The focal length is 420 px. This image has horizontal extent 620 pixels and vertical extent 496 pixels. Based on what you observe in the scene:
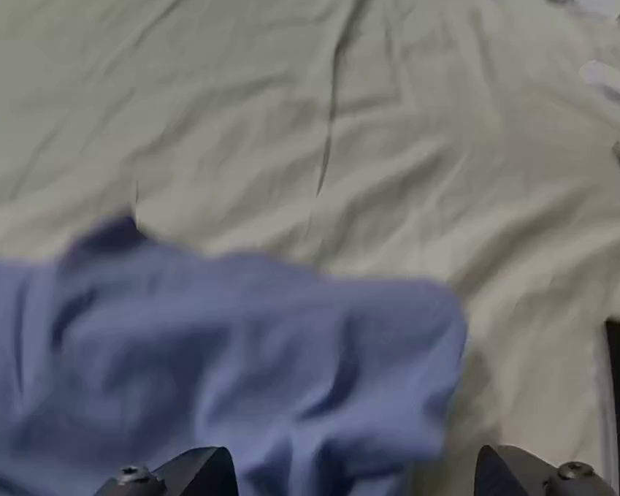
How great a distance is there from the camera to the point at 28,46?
0.36 meters

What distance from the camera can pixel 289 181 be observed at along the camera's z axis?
0.862 ft

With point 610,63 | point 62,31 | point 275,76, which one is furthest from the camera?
point 610,63

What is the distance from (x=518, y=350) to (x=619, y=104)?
0.43 m

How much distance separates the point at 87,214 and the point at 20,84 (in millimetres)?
209

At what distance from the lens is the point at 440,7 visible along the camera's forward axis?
0.50 meters

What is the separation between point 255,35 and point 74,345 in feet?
1.11

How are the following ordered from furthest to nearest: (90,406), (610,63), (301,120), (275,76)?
(610,63) > (275,76) > (301,120) > (90,406)

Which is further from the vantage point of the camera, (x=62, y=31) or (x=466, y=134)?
(x=62, y=31)

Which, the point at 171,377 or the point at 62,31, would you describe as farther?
the point at 62,31

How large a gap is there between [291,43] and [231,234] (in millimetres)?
243

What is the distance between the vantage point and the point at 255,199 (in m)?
0.25

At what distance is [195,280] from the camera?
195 millimetres

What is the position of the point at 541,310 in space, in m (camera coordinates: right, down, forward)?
(0.138, 0.036, 0.221)

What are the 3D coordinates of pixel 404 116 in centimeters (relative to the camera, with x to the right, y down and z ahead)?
(7.5, -10.8, 32.1)

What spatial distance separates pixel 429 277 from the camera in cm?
22.7

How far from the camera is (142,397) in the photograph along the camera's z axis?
15.8 centimetres

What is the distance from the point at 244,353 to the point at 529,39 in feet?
1.89

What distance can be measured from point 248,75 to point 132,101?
0.10m

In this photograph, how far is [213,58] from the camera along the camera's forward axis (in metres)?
0.35

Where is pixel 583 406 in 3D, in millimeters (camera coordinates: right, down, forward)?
(150, 87, 184)

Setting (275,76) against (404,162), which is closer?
(404,162)

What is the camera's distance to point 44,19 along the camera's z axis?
40.5cm
